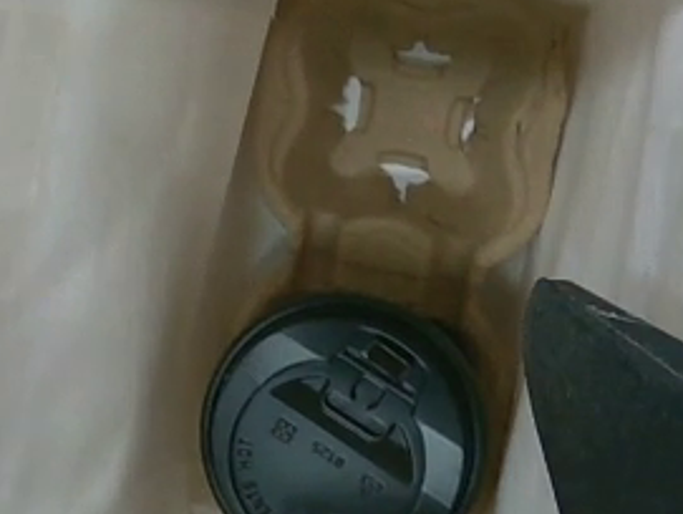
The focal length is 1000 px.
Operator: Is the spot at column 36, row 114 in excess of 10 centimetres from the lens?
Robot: yes
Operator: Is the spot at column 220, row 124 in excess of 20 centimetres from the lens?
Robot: yes
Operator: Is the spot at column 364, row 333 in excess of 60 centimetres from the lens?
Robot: no
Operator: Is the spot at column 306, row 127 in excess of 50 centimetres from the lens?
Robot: no
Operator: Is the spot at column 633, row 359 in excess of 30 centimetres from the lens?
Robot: no
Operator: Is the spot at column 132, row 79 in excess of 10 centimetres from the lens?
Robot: yes
